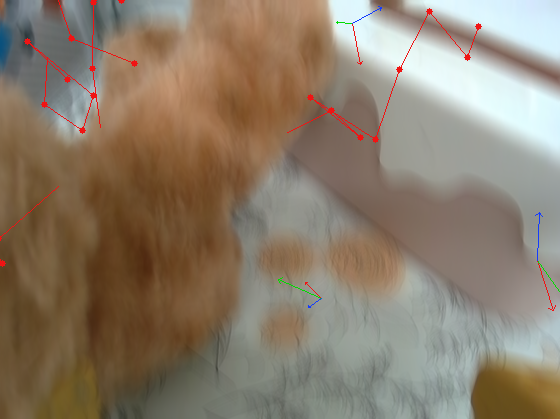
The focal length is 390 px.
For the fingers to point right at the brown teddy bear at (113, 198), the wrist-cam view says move up.
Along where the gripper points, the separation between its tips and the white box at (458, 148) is 7.0 centimetres.
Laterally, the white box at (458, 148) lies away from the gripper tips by 6.3 centimetres to the right.
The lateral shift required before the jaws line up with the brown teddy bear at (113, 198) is 4.6 centimetres to the left.
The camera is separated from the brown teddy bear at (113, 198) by 10.5 centimetres.
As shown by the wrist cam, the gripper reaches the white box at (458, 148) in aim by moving up.
